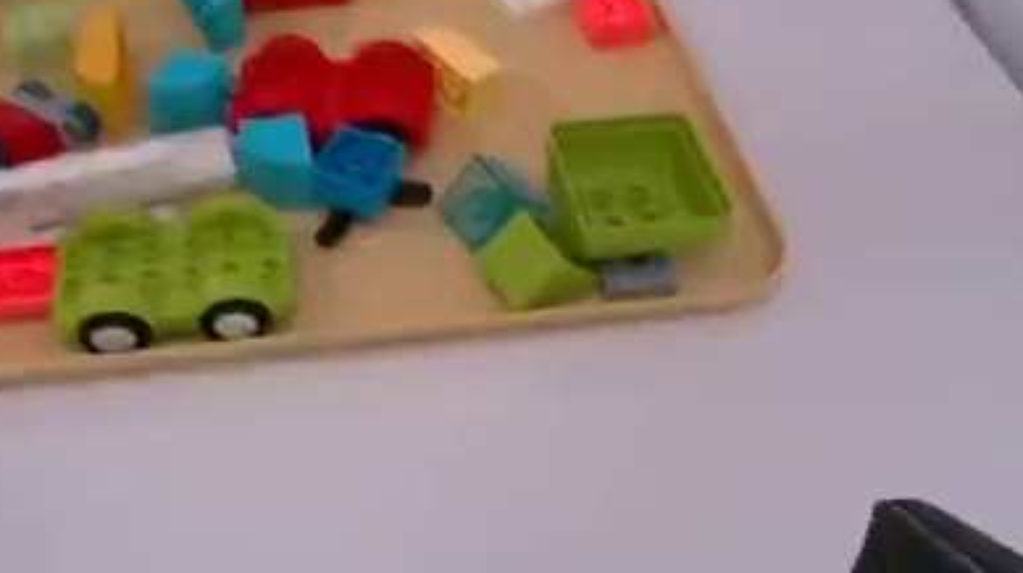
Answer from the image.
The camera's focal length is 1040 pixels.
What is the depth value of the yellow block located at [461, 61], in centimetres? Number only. 50
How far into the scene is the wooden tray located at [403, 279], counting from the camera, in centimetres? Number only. 44
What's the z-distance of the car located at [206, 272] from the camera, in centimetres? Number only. 42
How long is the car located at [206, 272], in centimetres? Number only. 9
